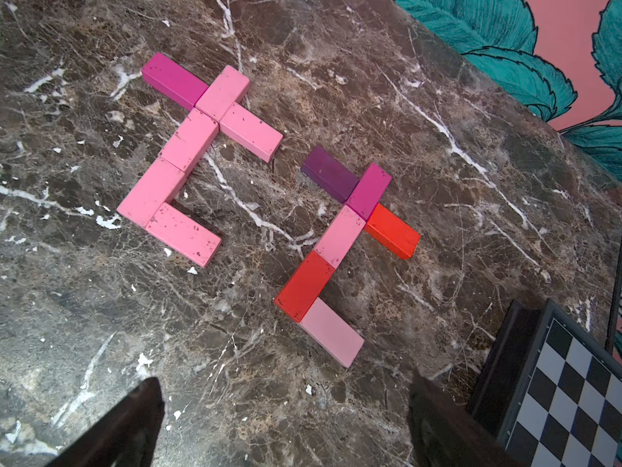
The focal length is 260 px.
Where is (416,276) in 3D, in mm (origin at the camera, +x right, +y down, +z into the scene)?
(117, 46, 309)

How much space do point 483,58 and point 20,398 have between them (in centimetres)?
67.1

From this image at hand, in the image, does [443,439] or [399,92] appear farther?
[399,92]

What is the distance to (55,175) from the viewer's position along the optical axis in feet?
0.703

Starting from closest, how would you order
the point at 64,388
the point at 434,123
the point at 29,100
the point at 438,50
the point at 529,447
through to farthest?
the point at 64,388, the point at 29,100, the point at 529,447, the point at 434,123, the point at 438,50

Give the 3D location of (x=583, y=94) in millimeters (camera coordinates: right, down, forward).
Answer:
(394, -188, 433)

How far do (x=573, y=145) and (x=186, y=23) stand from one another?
22.60 inches

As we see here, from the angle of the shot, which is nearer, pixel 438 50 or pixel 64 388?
pixel 64 388

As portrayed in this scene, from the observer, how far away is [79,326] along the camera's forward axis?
19.6cm

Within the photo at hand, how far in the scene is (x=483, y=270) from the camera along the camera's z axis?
341 mm

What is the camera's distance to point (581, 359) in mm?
307

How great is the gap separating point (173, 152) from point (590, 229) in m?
0.559

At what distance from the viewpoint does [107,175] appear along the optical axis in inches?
9.00

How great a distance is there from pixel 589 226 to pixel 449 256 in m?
0.248

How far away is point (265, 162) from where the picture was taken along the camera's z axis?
28.2 centimetres

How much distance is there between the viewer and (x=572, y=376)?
29.7 centimetres

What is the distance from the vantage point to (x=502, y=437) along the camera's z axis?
0.836 ft
